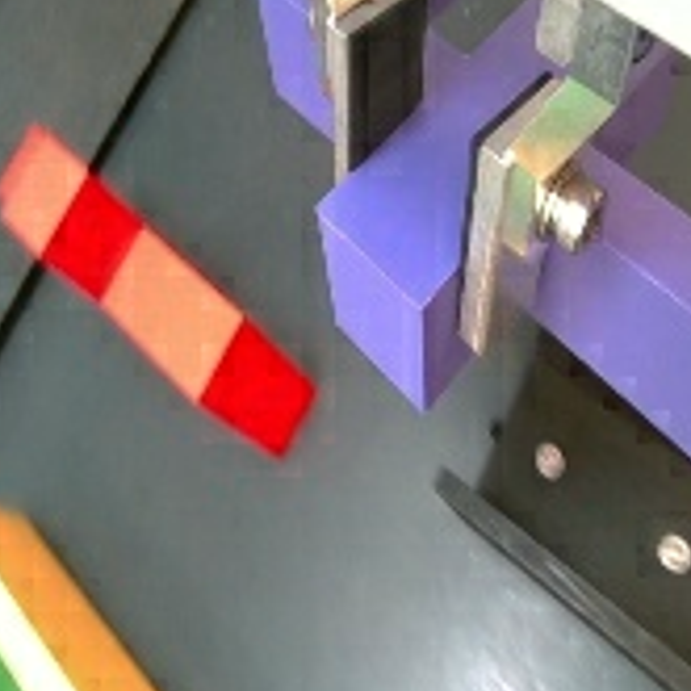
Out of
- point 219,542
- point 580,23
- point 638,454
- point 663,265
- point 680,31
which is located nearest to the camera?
point 680,31

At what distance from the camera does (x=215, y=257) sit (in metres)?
0.35

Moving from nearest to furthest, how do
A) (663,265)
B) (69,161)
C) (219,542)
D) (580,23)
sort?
(580,23) → (663,265) → (69,161) → (219,542)

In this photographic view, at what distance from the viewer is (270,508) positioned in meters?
0.30

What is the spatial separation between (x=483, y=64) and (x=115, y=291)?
17.4cm

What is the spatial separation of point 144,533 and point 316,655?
102 mm

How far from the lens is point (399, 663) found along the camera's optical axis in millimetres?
258

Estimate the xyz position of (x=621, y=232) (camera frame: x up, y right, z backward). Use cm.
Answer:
(1.8, 6.0, -13.8)

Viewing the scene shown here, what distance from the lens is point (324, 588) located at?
27.8cm

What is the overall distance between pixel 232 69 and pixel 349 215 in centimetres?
26.3

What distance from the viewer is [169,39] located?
41.3 centimetres

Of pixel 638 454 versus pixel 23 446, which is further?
pixel 23 446

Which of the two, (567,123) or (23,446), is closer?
(567,123)

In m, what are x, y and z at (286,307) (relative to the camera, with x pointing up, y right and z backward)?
(0.014, -0.028, -0.325)

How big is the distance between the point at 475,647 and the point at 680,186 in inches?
6.51

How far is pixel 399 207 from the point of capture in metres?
0.15

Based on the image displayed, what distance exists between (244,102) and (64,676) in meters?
0.24

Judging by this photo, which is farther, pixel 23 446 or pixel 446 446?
pixel 23 446

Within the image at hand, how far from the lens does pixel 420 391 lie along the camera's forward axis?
0.15 meters

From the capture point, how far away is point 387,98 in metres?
0.15

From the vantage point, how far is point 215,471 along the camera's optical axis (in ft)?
1.03

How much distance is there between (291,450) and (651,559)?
0.16 m

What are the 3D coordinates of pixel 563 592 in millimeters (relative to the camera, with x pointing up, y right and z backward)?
(-58, 68, -199)
